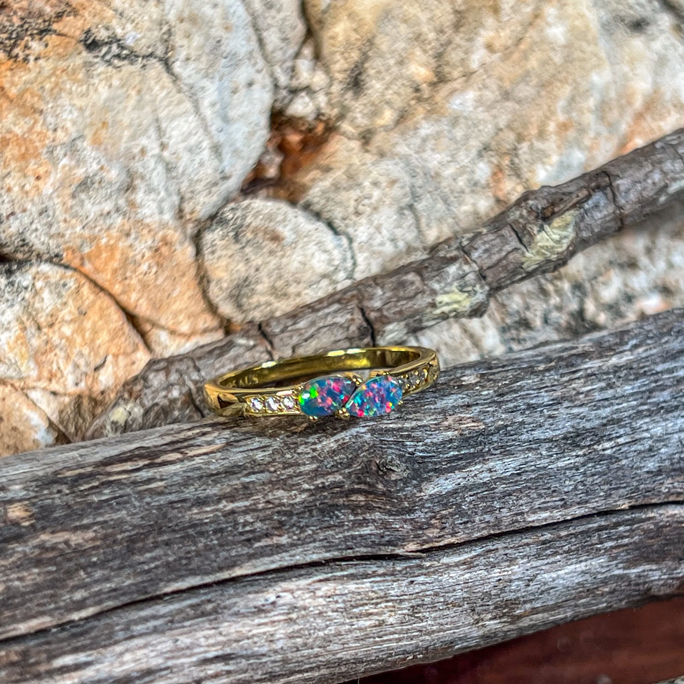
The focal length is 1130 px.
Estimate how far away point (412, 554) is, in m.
0.09
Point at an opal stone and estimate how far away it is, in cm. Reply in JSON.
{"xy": [325, 395], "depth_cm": 9.8}
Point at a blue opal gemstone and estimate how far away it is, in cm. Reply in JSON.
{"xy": [376, 397], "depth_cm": 9.9}
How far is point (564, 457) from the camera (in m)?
0.10
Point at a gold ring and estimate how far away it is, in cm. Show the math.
Pixel: (326, 384)
Opposite edges: (205, 398), (437, 369)
Size in pixels = √((437 - 205)² + (398 - 369)²) = 234 px
Actual size ≈ 2.1 cm
Distance from the camera = focal length × actual size / size in pixels = 1130 × 2.1 / 234 = 10.1 cm
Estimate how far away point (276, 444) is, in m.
0.10
